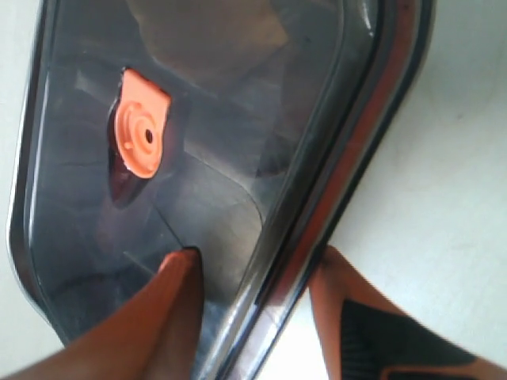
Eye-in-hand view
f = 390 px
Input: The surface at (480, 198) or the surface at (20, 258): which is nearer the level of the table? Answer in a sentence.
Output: Of the surface at (480, 198) and the surface at (20, 258), the surface at (480, 198) is lower.
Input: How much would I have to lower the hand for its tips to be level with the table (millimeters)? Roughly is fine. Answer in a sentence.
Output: To bring its tips level with the table, the hand must descend 79 mm.
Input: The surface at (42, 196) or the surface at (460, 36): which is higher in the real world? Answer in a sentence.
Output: Of the surface at (42, 196) and the surface at (460, 36), the surface at (42, 196) is higher.
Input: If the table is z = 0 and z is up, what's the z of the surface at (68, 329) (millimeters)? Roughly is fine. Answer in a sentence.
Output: Measured up from the table, the surface at (68, 329) is at 69 mm.
